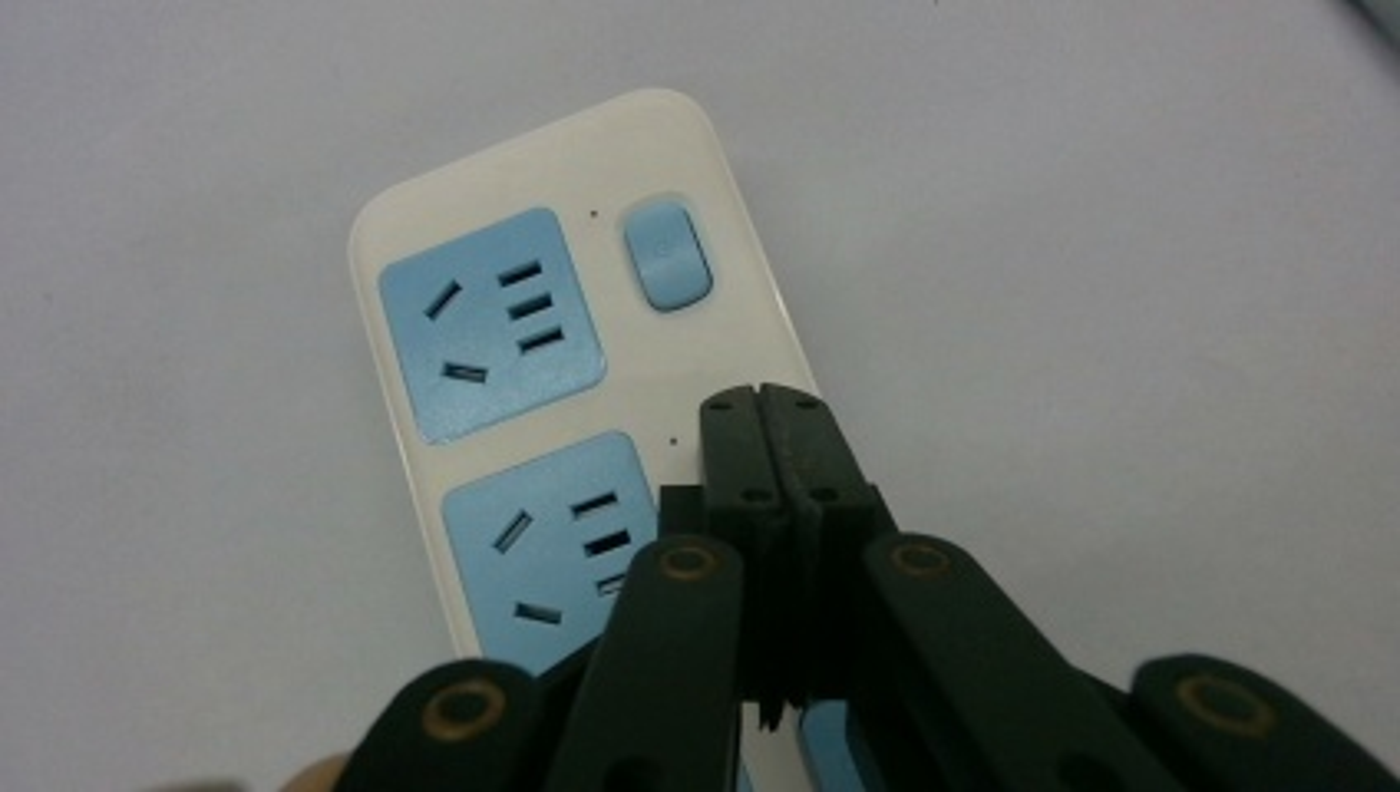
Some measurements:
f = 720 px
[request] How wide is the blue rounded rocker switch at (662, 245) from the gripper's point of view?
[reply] about 1.1 centimeters
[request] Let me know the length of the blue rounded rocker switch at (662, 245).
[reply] about 1.8 centimeters
